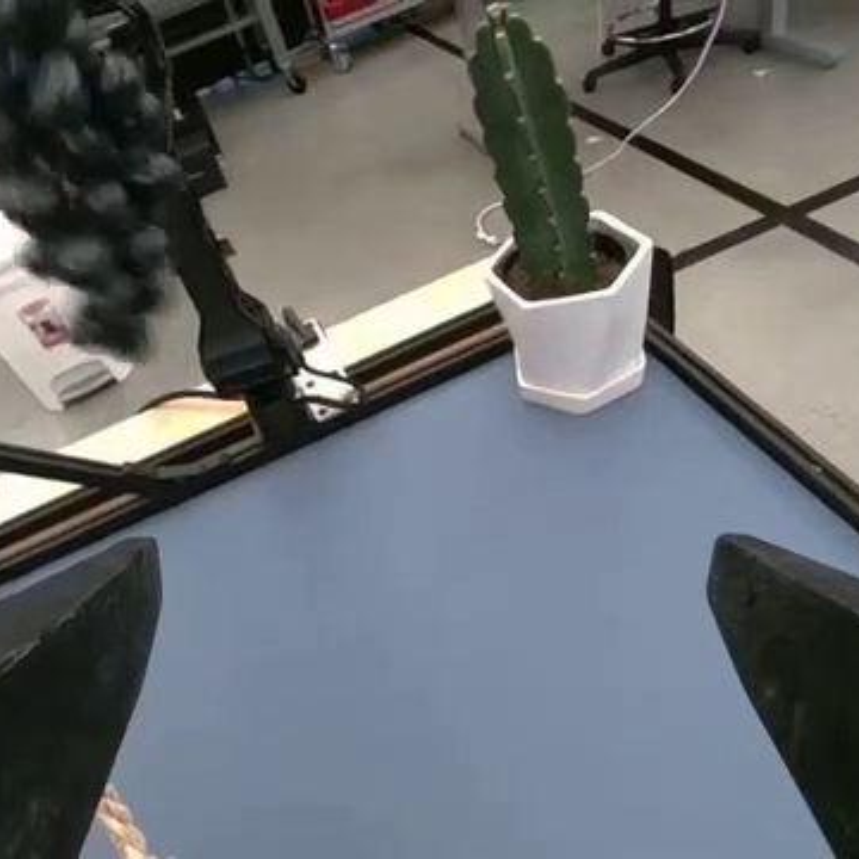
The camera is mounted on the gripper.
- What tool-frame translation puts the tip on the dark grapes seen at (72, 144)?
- left: 4.4 inches; up: 2.2 inches; forward: 7.5 inches
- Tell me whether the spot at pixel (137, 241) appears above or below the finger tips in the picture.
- above
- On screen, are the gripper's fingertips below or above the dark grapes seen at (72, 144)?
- below
